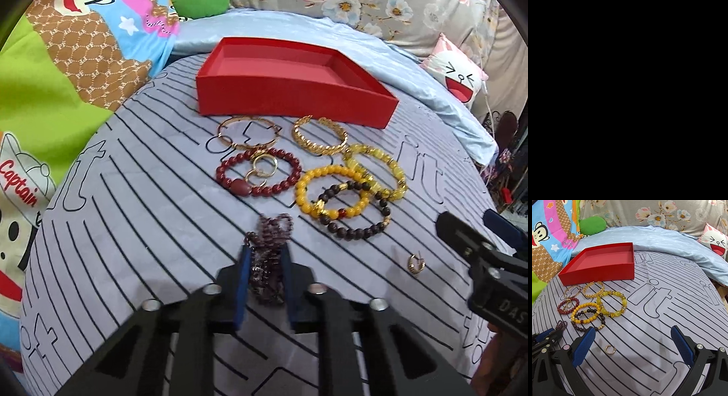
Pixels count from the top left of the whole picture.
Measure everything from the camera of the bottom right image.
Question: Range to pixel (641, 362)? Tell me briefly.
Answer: In this image, the depth of pixel (641, 362) is roughly 0.120 m.

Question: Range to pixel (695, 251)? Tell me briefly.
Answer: In this image, the depth of pixel (695, 251) is roughly 0.388 m.

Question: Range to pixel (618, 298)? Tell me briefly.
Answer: In this image, the depth of pixel (618, 298) is roughly 0.213 m.

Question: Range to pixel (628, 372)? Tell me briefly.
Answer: In this image, the depth of pixel (628, 372) is roughly 0.109 m.

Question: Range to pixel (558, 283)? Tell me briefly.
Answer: In this image, the depth of pixel (558, 283) is roughly 0.277 m.

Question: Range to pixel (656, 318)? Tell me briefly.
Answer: In this image, the depth of pixel (656, 318) is roughly 0.172 m.

